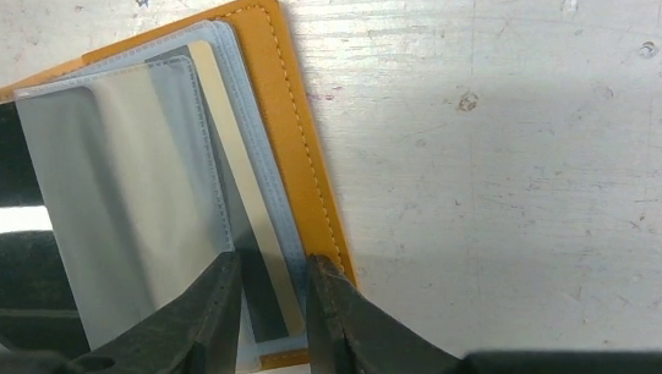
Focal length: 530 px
(1) How far from the camera would you say the tan card holder located at (301, 128) is in centimeters? Reply in plain English.
Solution: Around 14.5cm.
(2) How far from the camera would you say the beige card located at (245, 171) is in centimeters? Reply in plain English.
Solution: Around 14.6cm.
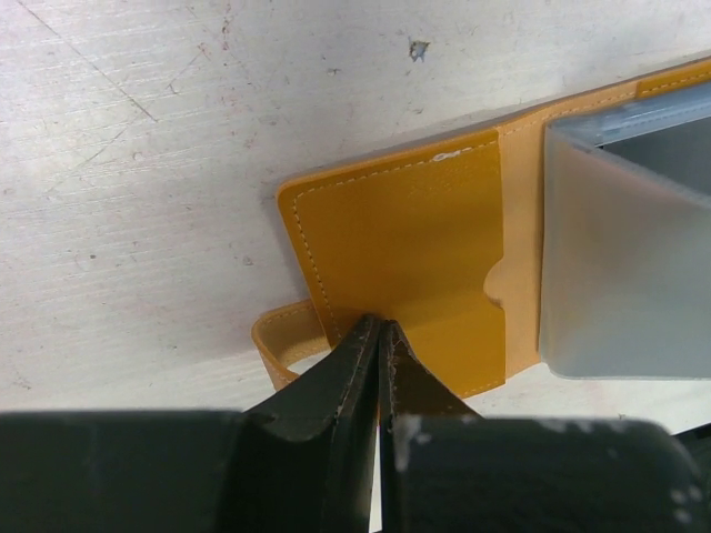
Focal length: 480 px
(3) How far from the camera would you say the pale blue-grey frosted leaf located at (639, 278) is in centimeters? Reply in plain English.
Solution: Around 12.8cm.
(4) How far from the camera would you say pixel (509, 224) is in centimeters? Reply in plain English.
Solution: Around 14.3cm.
